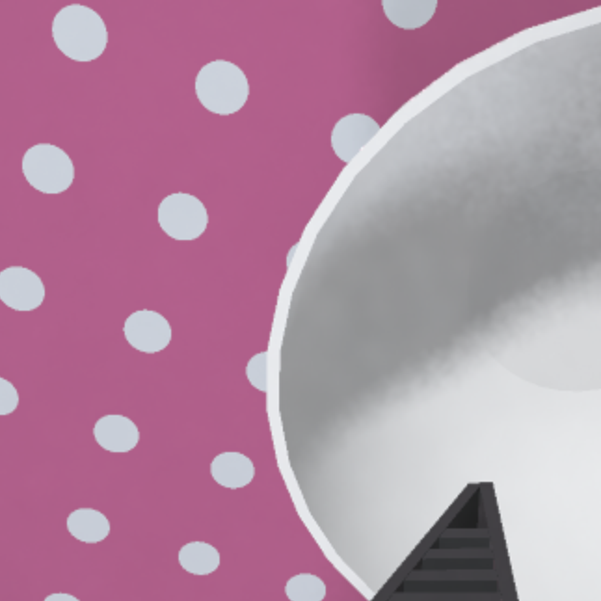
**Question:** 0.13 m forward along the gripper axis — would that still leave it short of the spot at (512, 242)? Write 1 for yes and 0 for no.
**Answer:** 1

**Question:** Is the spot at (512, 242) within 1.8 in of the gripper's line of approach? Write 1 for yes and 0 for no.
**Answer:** 1

